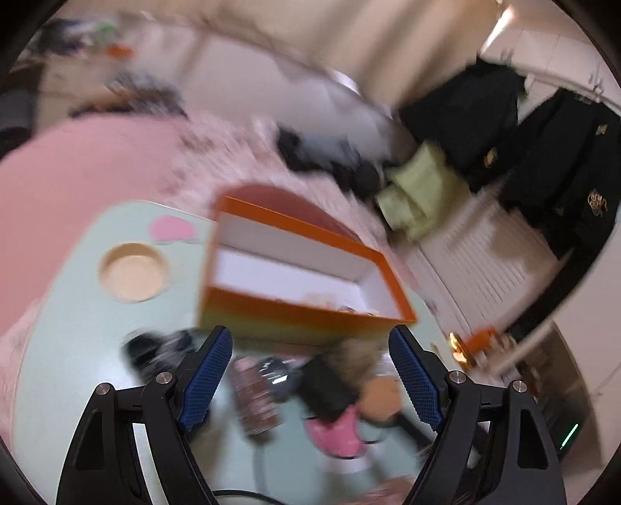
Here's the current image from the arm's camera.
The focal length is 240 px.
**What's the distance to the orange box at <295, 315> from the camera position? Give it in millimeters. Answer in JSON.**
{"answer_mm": 189}

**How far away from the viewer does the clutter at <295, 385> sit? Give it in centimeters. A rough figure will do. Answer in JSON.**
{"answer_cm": 18}

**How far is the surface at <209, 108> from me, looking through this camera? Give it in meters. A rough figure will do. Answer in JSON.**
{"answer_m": 0.96}

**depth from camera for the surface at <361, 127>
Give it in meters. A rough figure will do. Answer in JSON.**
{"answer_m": 1.17}

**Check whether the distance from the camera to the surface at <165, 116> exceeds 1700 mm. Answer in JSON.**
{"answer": false}

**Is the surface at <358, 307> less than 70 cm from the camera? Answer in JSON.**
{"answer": true}

